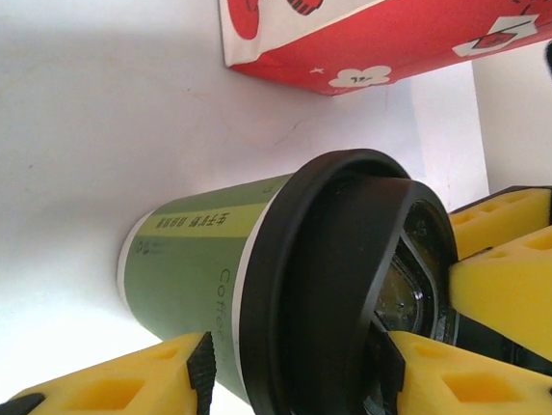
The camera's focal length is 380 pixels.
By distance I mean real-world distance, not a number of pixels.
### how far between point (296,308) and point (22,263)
11.3 centimetres

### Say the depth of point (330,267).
8.3 centimetres

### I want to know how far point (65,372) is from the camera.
14.9 centimetres

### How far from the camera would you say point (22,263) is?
14.1 centimetres

